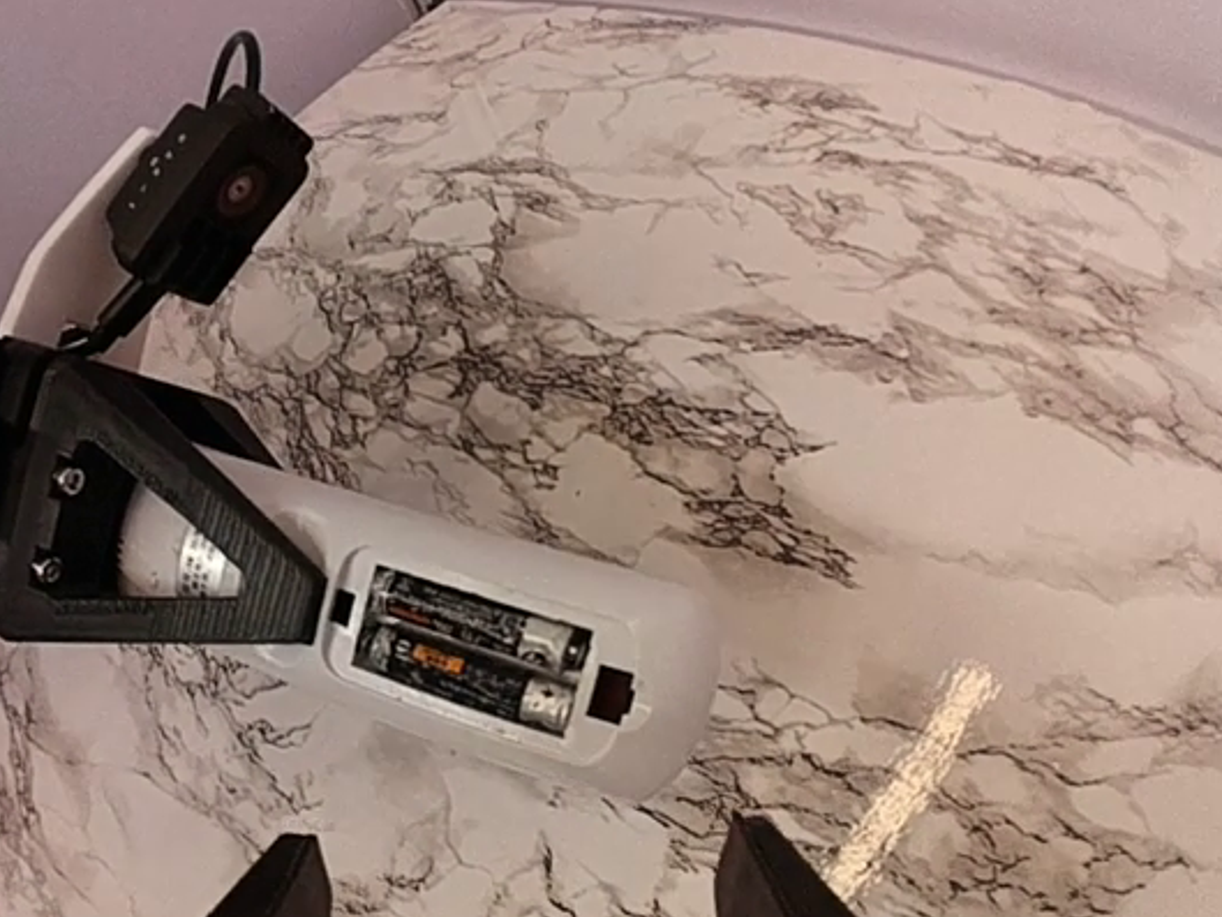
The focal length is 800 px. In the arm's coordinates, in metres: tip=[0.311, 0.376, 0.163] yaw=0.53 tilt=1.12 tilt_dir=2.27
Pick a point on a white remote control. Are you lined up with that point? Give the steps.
White remote control: at (661, 657)
Going straight down, the gripper lands at: (682, 915)
Error right in the picture: about 0.016 m, after correcting for the viewing angle (in raw pixels, the point is left of the landing spot)
Error up in the picture: about 0.041 m
Picture right, in the arm's axes = (cos(yaw), sin(yaw)) = (cos(0.53), sin(0.53)) = (0.863, 0.506)
Picture up, in the arm's axes = (-sin(yaw), cos(yaw)) = (-0.506, 0.863)
Move = error right * picture right + error up * picture up = 0.016 * (0.863, 0.506) + 0.041 * (-0.506, 0.863) = (-0.007, 0.043) m
Target = tip + move = (0.311, 0.376) + (-0.007, 0.043) = (0.304, 0.419) m
Distance to move = sqrt((-0.007)^2 + 0.043^2) = 0.044 m
Lined up (within 0.02 m)? 0.044 >= 0.02, so no
